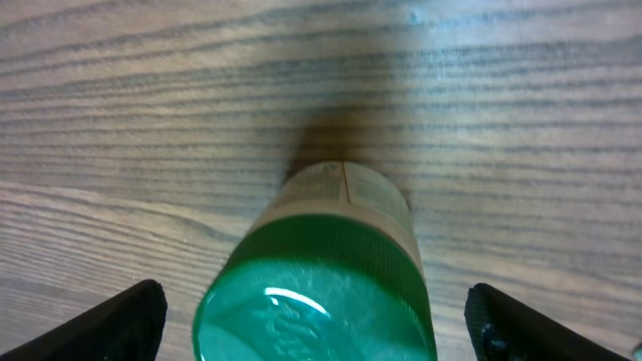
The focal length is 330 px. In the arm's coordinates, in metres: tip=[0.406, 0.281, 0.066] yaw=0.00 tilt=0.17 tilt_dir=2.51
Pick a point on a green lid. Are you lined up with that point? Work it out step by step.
Green lid: at (317, 295)
Going straight down, the gripper lands at: (317, 298)
Offset right in the picture ≈ 0.003 m
Offset up in the picture ≈ 0.015 m
Picture right, in the arm's axes = (cos(yaw), sin(yaw)) = (cos(0.00), sin(0.00)) = (1.000, 0.000)
Picture up, in the arm's axes = (-sin(yaw), cos(yaw)) = (0.000, 1.000)
Move = offset right × picture right + offset up × picture up = 0.003 × (1.000, 0.000) + 0.015 × (0.000, 1.000) = (0.003, 0.015) m
Target = tip + move = (0.406, 0.281) + (0.003, 0.015) = (0.409, 0.296) m
Length of the move = √(0.003² + 0.015²) = 0.015 m
Lined up (within 0.02 m)? 0.015 < 0.02, so yes
